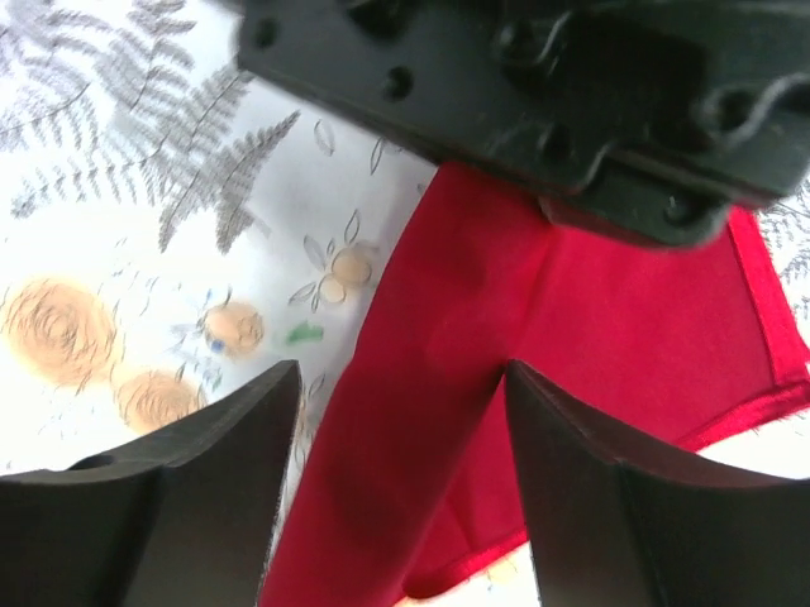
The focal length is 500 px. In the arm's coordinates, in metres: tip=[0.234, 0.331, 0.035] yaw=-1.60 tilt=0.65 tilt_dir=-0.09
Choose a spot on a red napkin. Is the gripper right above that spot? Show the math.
Red napkin: at (679, 342)
Where the gripper would land: (399, 362)
Offset right in the image ≈ 0.098 m
Offset up in the image ≈ 0.002 m
Image right, in the arm's axes = (cos(yaw), sin(yaw)) = (cos(-1.60), sin(-1.60)) = (-0.029, -1.000)
Image up, in the arm's axes = (-sin(yaw), cos(yaw)) = (1.000, -0.029)
Move = offset right × image right + offset up × image up = 0.098 × (-0.029, -1.000) + 0.002 × (1.000, -0.029) = (-0.001, -0.098) m
New position = tip + move = (0.234, 0.331) + (-0.001, -0.098) = (0.233, 0.233) m
Distance to move = √((-0.001)² + (-0.098)²) = 0.098 m
Lined up (within 0.02 m)? 0.098 ≥ 0.02, so no
